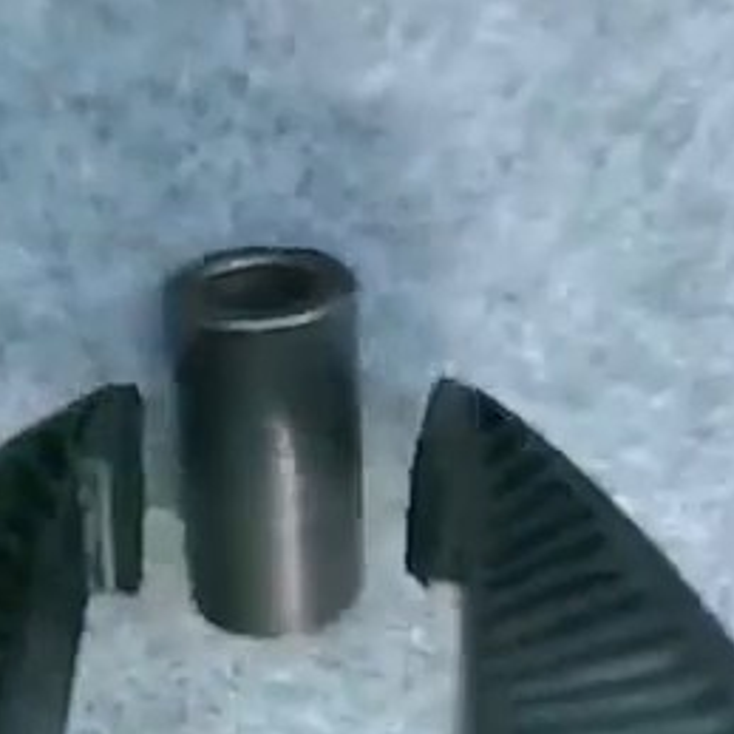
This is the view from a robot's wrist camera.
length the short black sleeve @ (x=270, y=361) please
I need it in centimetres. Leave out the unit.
3.6

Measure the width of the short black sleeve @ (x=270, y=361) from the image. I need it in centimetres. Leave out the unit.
1.7

